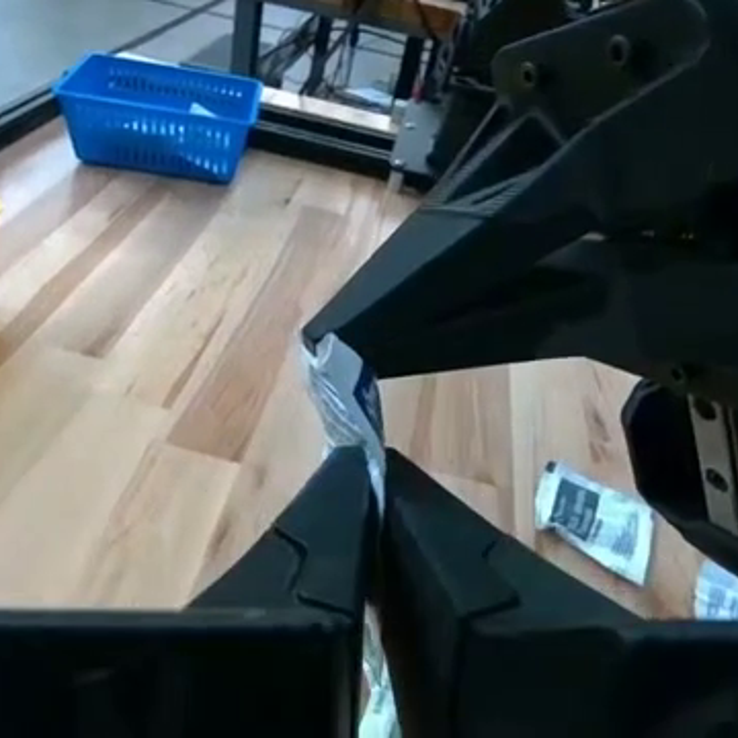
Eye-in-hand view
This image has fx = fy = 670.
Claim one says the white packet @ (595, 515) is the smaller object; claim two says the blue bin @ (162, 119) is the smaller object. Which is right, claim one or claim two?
Claim one.
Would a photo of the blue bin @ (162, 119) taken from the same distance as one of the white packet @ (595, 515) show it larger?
Yes.
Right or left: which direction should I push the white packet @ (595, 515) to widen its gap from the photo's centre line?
Right.
